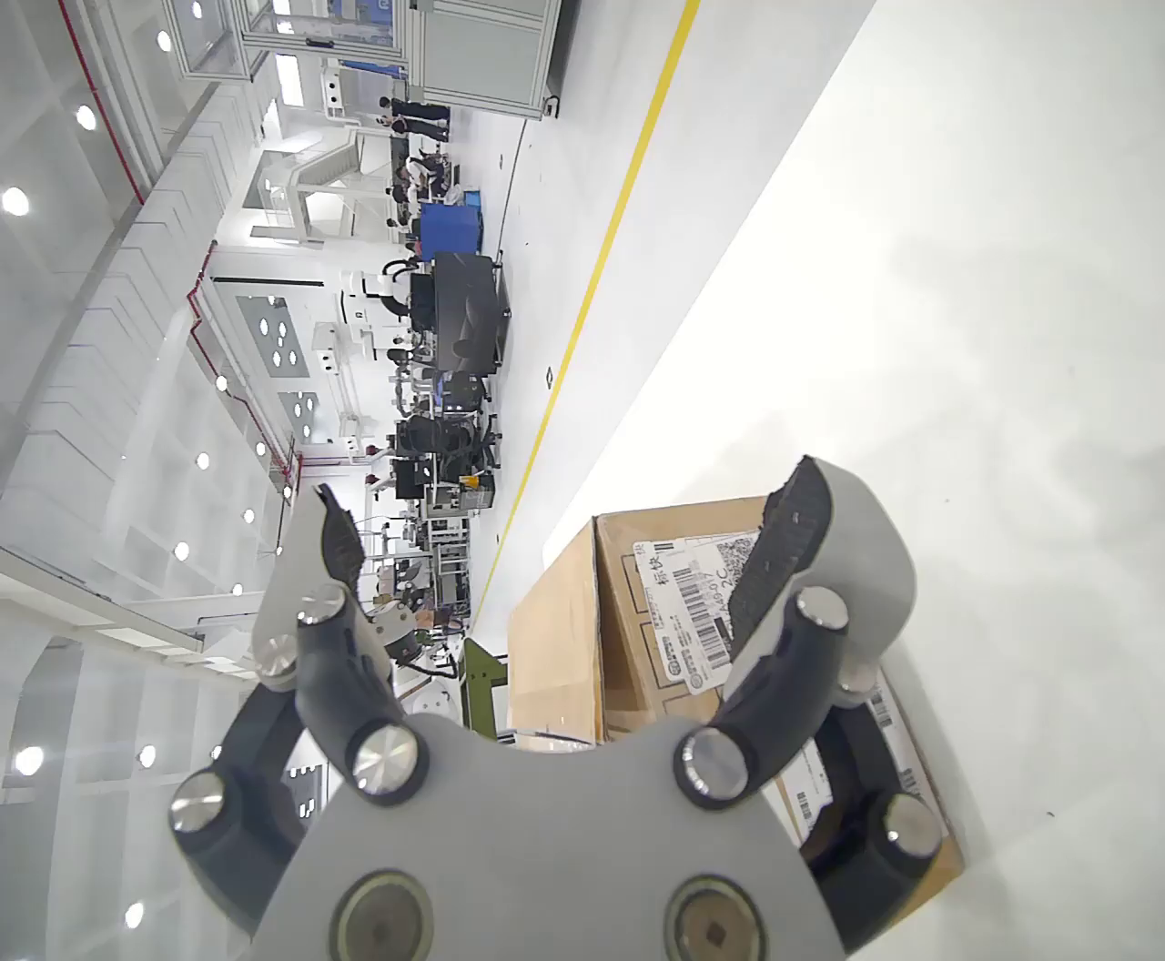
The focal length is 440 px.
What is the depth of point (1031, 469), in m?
0.174
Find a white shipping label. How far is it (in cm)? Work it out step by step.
Location: (692, 601)
Edges: (694, 537), (707, 691)
Size in the image = √((707 - 694)² + (691 - 537)²) = 155 px
Real size ≈ 8.5 cm
Depth = focal length · real size / size in the image = 440 · 8.5 / 155 = 24.1 cm
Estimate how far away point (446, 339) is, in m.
3.721
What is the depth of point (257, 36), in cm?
203.0
